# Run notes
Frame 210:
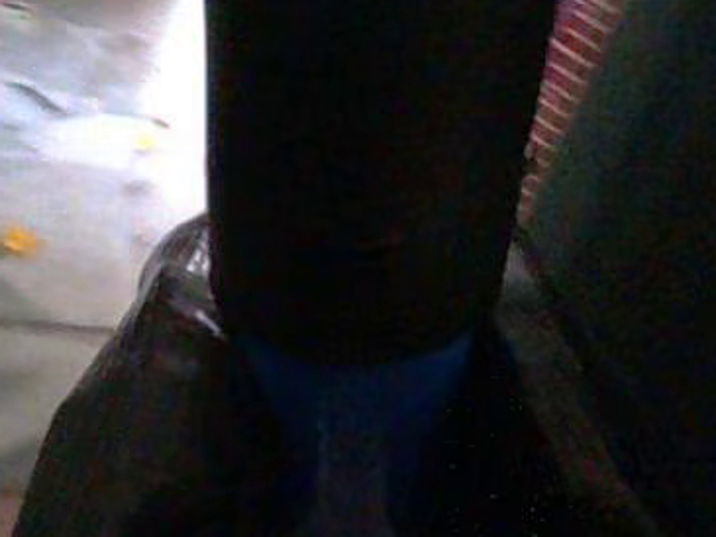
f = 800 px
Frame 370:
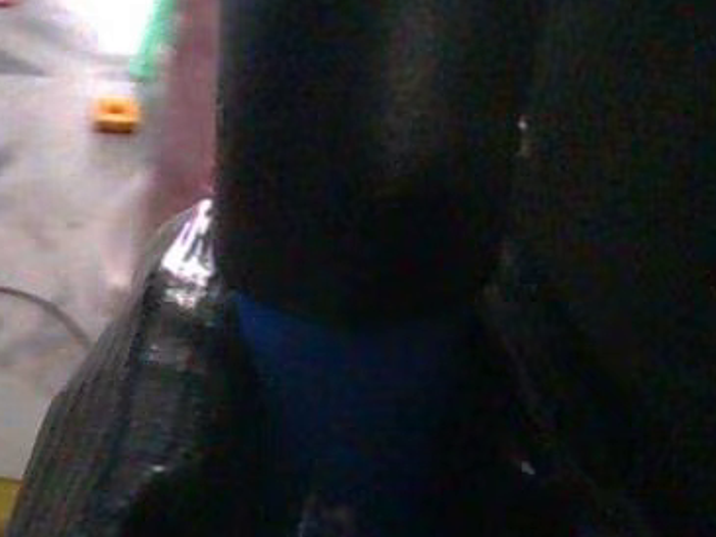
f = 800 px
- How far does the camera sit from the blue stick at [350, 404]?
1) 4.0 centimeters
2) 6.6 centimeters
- 2)
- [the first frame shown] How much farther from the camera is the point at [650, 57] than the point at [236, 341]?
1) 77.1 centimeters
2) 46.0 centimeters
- 1)
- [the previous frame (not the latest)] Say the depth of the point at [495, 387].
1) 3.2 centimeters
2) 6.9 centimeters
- 2)
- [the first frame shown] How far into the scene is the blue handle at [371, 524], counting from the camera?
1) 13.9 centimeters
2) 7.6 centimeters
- 2)
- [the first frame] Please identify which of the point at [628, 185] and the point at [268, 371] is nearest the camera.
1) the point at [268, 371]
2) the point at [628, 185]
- 1)
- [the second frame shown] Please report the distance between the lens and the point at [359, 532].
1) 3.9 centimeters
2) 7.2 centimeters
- 2)
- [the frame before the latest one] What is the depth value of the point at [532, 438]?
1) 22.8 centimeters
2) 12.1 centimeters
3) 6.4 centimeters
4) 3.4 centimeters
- 3)
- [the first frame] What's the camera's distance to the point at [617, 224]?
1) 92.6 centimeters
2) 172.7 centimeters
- 1)
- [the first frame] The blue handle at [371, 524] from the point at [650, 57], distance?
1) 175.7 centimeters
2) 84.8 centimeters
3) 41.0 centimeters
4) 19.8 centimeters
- 2)
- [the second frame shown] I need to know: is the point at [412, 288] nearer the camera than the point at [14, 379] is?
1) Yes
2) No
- 1)
